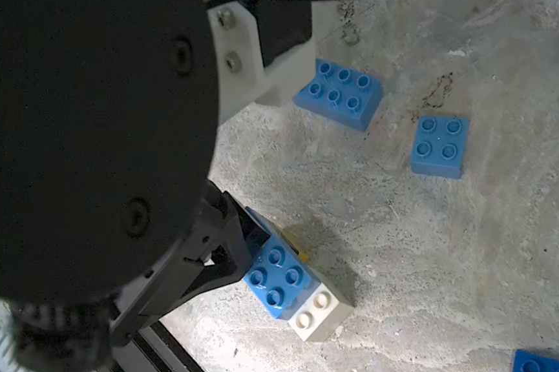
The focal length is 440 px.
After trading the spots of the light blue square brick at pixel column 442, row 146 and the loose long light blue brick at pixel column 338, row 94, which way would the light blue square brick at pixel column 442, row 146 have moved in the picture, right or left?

left

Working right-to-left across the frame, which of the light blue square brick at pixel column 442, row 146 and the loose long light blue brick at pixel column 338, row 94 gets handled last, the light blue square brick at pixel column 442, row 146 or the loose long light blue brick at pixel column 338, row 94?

the loose long light blue brick

